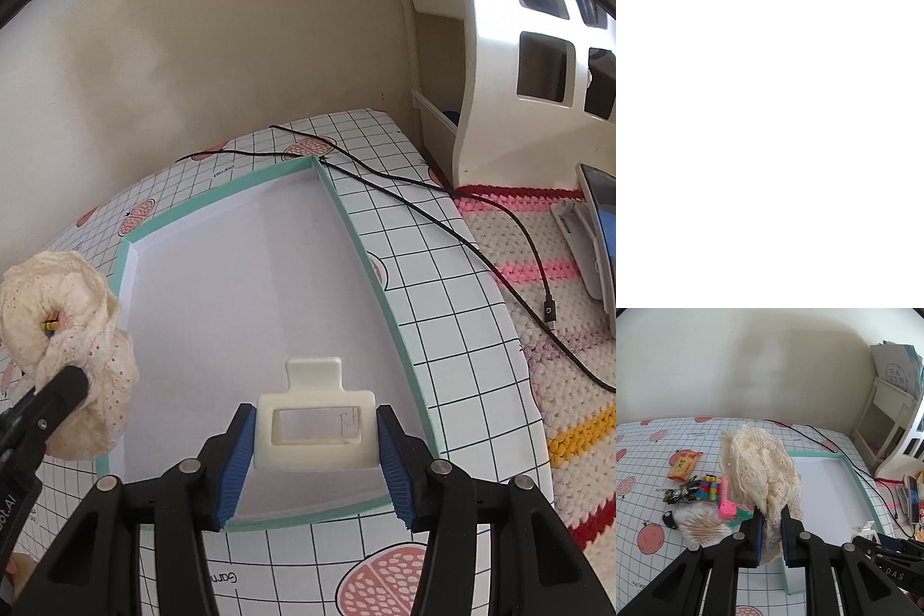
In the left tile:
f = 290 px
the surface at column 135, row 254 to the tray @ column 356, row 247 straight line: 25.3 centimeters
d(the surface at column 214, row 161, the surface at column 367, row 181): 23.9 centimeters
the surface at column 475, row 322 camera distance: 17.7 centimeters
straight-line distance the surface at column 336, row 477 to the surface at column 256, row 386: 7.9 centimeters
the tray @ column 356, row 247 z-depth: 19.8 centimeters
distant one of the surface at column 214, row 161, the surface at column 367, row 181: the surface at column 214, row 161
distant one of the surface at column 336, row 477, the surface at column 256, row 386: the surface at column 256, row 386
